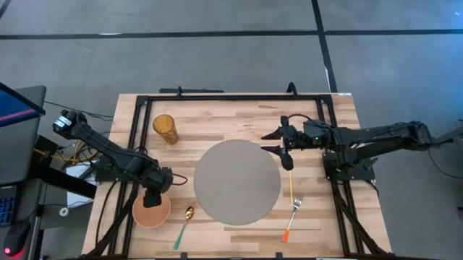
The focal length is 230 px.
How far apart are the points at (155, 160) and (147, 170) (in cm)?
16.7
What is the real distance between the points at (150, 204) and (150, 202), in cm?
0.7
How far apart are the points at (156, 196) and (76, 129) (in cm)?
33.9
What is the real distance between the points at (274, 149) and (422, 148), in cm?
44.4
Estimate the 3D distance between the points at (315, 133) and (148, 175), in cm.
53.7
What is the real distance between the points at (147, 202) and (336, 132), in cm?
68.7
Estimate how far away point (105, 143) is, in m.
0.69
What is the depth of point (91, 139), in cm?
68.1
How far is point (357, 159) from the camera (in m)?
0.88
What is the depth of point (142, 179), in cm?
72.8
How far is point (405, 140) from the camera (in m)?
0.69
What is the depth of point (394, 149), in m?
0.77
